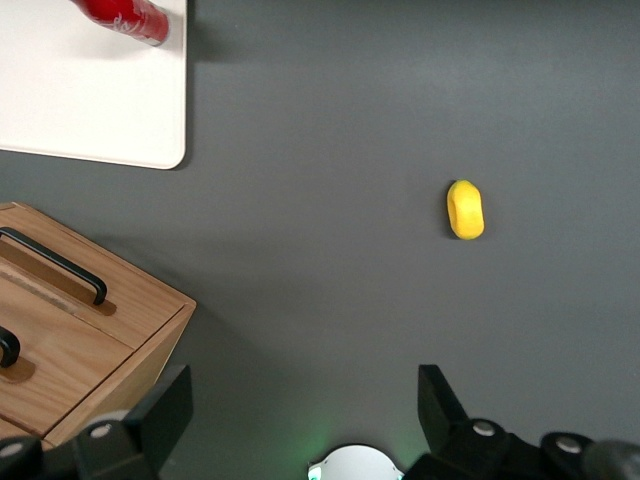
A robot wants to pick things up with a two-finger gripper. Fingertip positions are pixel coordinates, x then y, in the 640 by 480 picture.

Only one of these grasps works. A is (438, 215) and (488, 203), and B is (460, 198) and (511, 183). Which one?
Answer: A

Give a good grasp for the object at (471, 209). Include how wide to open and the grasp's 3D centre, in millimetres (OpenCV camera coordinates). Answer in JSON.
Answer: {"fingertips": [[441, 211], [484, 206]], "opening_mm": 59, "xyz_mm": [196, -44, 547]}

